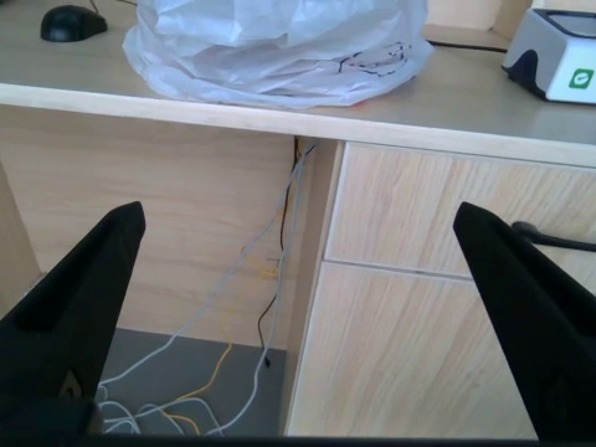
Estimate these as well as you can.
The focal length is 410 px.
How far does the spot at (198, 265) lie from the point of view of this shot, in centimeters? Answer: 107 centimeters
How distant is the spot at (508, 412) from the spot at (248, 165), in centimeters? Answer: 64 centimeters
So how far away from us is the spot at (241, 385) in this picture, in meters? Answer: 1.13 meters
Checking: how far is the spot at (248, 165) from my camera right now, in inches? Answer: 35 inches
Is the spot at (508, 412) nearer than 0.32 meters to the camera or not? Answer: no
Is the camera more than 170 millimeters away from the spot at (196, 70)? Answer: yes
